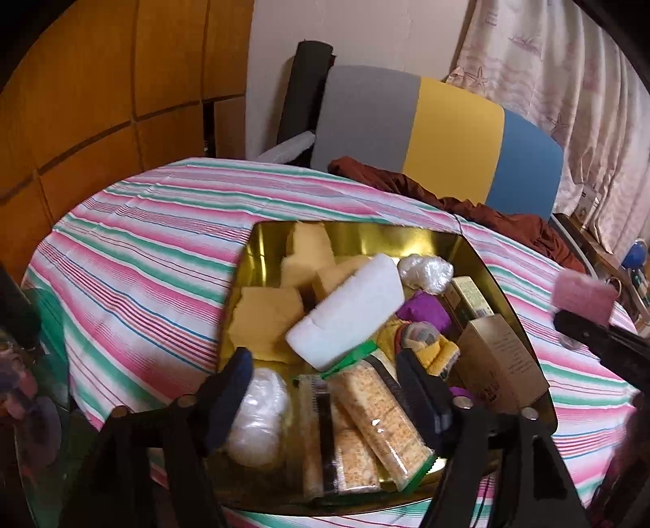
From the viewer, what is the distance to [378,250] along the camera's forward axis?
321mm

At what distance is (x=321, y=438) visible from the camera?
0.478 ft

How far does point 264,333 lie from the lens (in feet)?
0.637

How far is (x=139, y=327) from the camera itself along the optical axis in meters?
0.215

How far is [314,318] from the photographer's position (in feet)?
0.546

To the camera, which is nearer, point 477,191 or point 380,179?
point 380,179

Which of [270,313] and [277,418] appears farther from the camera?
[270,313]

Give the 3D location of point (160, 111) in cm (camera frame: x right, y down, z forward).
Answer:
(-58.8, -62.4, 59.6)

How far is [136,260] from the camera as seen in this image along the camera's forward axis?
28.5 centimetres

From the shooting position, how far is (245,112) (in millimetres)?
1124

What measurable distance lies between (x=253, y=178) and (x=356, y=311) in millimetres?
443

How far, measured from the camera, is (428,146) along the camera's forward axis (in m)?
0.805

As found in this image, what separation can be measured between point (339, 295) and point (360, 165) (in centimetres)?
50.7

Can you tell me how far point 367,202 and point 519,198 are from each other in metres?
0.863

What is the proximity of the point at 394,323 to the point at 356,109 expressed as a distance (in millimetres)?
957

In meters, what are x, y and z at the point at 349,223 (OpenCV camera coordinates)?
(0.032, -0.072, 0.292)

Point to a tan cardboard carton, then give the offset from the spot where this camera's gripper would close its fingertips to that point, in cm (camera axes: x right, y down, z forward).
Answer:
(499,373), offset (14.2, 3.7, 2.4)

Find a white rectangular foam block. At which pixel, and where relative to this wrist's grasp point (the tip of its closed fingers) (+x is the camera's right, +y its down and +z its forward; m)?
(345, 312), offset (0.015, -0.016, 0.035)

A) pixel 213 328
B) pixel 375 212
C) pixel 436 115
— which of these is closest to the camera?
pixel 213 328
